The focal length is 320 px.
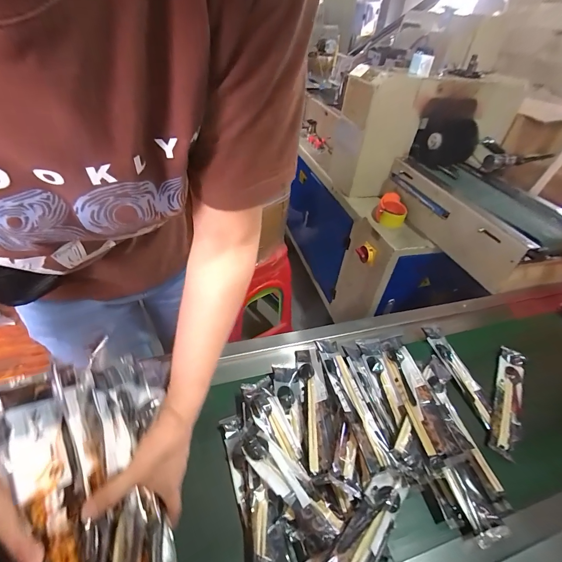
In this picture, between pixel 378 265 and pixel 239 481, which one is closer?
pixel 239 481

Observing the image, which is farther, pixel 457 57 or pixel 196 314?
pixel 457 57

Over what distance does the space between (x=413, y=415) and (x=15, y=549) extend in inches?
20.23

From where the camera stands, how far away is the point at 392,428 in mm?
510

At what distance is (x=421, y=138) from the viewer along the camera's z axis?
4.025 ft

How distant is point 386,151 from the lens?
112.1 centimetres

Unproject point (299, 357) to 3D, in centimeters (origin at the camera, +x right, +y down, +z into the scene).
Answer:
(3.6, 14.9, 61.8)

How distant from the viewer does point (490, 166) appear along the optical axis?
3.384 ft

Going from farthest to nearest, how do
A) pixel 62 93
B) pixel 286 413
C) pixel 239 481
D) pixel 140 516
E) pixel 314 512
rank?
1. pixel 286 413
2. pixel 239 481
3. pixel 314 512
4. pixel 140 516
5. pixel 62 93

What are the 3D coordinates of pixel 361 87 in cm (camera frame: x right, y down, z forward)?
(26.6, -64.0, 105.7)

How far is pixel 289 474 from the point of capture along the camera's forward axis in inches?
16.59

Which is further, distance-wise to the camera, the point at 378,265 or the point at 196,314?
the point at 378,265

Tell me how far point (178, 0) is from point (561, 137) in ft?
4.584

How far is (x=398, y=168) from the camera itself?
1130mm

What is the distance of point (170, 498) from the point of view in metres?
0.352

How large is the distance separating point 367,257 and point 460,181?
1.363ft

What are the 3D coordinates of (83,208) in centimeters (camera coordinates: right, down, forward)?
(-14.9, -5.5, 23.7)

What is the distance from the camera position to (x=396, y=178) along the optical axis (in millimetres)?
1133

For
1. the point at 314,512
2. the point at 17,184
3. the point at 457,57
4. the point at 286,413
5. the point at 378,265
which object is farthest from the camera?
the point at 457,57

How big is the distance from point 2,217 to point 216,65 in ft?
0.586

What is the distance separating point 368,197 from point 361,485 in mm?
957

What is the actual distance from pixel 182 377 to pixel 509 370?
0.635 metres

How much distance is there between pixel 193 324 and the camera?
35.6 cm
